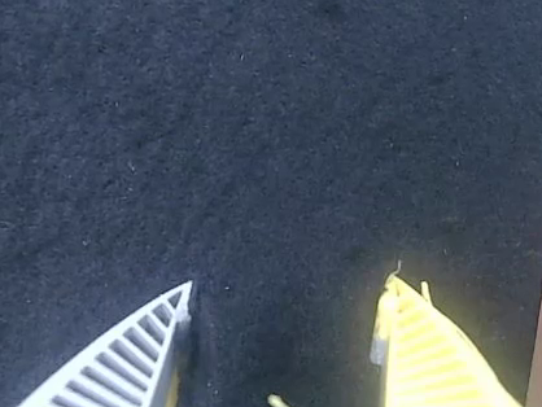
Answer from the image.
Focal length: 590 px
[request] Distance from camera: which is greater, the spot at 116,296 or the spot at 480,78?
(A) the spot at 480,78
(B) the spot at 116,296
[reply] A
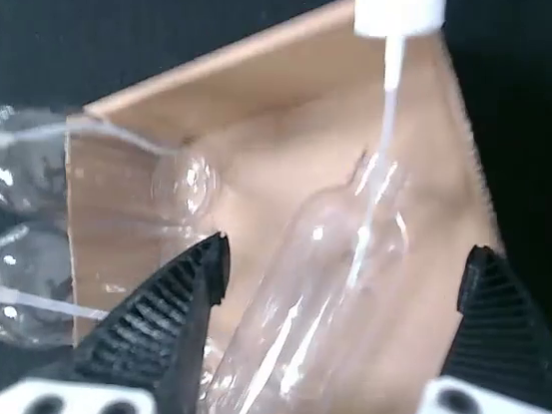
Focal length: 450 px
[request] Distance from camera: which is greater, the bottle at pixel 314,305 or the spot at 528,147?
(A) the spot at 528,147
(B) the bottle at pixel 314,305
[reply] B
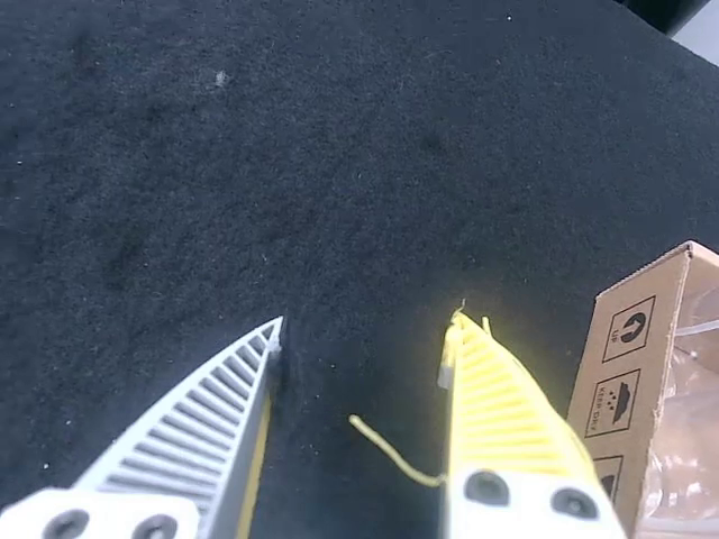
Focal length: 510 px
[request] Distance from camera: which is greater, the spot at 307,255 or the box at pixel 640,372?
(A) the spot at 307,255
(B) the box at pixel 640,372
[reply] A
